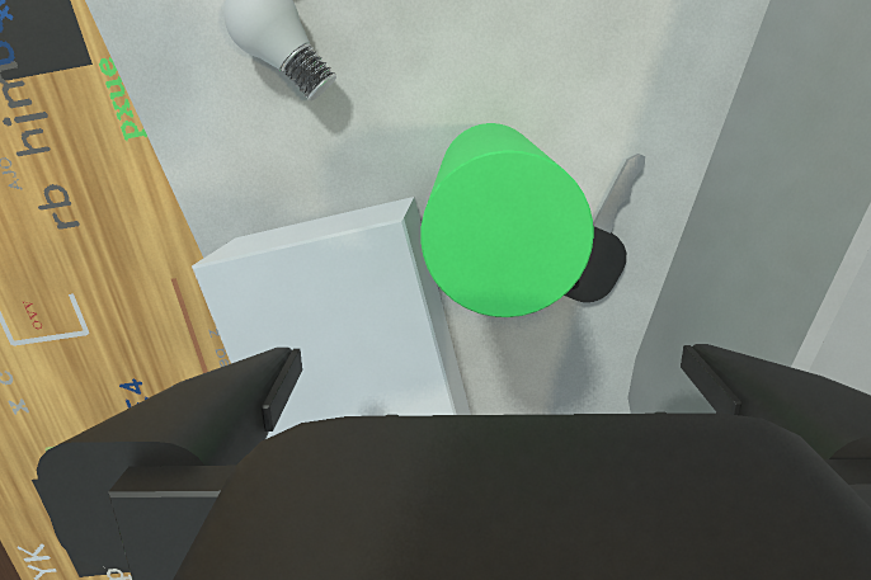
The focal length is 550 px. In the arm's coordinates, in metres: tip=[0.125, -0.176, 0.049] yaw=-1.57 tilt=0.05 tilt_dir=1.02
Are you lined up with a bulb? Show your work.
Bulb: at (276, 34)
Spot straight below the gripper: (483, 257)
Error right in the image ≈ -0.060 m
Error up in the image ≈ 0.071 m
Image right, in the arm's axes = (cos(yaw), sin(yaw)) = (cos(-1.57), sin(-1.57)) = (0.001, -1.000)
Image up, in the arm's axes = (-sin(yaw), cos(yaw)) = (1.000, 0.001)
Move = error right · image right + error up · image up = -0.060 · (0.001, -1.000) + 0.071 · (1.000, 0.001) = (0.071, 0.060) m
Goal = tip + move = (0.125, -0.176) + (0.071, 0.060) = (0.196, -0.116) m
Distance to move = √(0.071² + 0.060²) = 0.093 m
Lined up (within 0.02 m)? 0.093 ≥ 0.02, so no
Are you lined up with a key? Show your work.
Key: at (607, 243)
Spot straight below the gripper: (483, 257)
Error right in the image ≈ 0.042 m
Error up in the image ≈ 0.007 m
Image right, in the arm's axes = (cos(yaw), sin(yaw)) = (cos(-1.57), sin(-1.57)) = (0.001, -1.000)
Image up, in the arm's axes = (-sin(yaw), cos(yaw)) = (1.000, 0.001)
Move = error right · image right + error up · image up = 0.042 · (0.001, -1.000) + 0.007 · (1.000, 0.001) = (0.007, -0.042) m
Goal = tip + move = (0.125, -0.176) + (0.007, -0.042) = (0.132, -0.218) m
Distance to move = √(0.007² + (-0.042)²) = 0.043 m
Lined up (within 0.02 m)? 0.043 ≥ 0.02, so no
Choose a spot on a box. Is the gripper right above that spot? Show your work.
Box: at (340, 314)
Spot straight below the gripper: (483, 257)
Error right in the image ≈ -0.043 m
Error up in the image ≈ -0.008 m
Image right, in the arm's axes = (cos(yaw), sin(yaw)) = (cos(-1.57), sin(-1.57)) = (0.001, -1.000)
Image up, in the arm's axes = (-sin(yaw), cos(yaw)) = (1.000, 0.001)
Move = error right · image right + error up · image up = -0.043 · (0.001, -1.000) + (-0.008) · (1.000, 0.001) = (-0.008, 0.043) m
Goal = tip + move = (0.125, -0.176) + (-0.008, 0.043) = (0.117, -0.133) m
Distance to move = √((-0.008)² + 0.043²) = 0.044 m
Lined up (within 0.02 m)? 0.044 ≥ 0.02, so no
